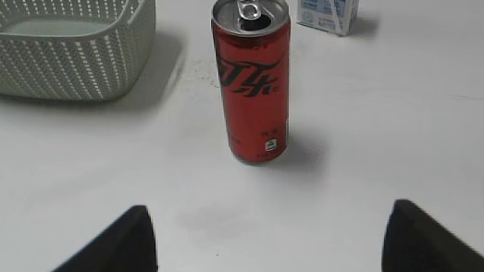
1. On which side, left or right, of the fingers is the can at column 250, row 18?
It's left for the can at column 250, row 18.
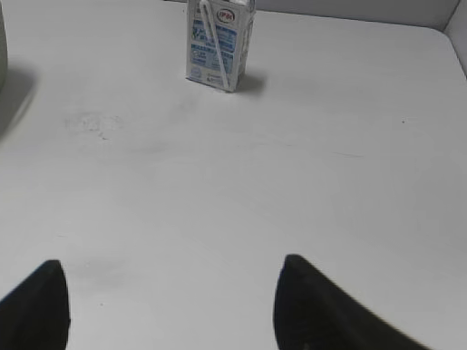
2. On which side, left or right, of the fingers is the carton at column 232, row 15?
It's right for the carton at column 232, row 15.
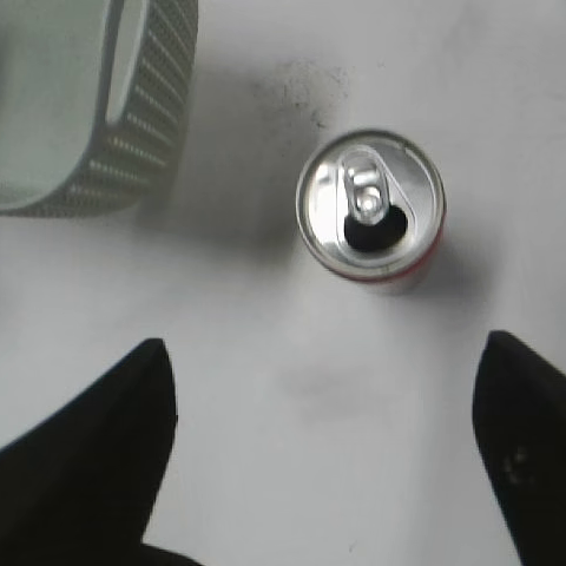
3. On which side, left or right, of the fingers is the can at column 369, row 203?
It's right for the can at column 369, row 203.
